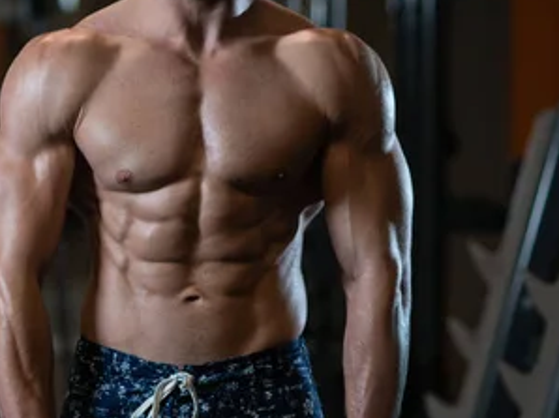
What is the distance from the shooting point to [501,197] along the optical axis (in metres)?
4.73

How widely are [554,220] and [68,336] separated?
165cm

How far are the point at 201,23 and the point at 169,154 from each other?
144 millimetres

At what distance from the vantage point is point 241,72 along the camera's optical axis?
1.53 meters

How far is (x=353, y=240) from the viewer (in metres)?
1.56

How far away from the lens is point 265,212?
1558mm

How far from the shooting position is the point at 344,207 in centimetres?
156

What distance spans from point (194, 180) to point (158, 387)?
22 centimetres

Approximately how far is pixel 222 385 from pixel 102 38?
38 cm

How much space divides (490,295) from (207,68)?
6.30ft

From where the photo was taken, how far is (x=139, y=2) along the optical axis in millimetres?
1553

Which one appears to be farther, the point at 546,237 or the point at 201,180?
the point at 546,237

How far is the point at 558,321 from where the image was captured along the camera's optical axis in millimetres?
2670

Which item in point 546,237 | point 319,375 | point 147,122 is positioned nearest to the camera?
point 147,122

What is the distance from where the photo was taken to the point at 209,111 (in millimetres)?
1511

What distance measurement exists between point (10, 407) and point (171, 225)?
246 mm

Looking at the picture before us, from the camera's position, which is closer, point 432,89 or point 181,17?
point 181,17

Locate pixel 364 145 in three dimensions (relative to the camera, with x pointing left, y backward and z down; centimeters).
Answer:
(-9, -156, -7)

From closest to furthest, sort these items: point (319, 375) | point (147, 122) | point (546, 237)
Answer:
point (147, 122) → point (546, 237) → point (319, 375)

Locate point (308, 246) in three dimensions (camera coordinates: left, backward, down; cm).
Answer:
(-7, -359, 9)

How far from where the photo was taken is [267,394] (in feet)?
5.20

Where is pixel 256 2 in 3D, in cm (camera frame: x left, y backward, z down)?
(3, -160, -22)

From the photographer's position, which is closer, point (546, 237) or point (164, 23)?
point (164, 23)
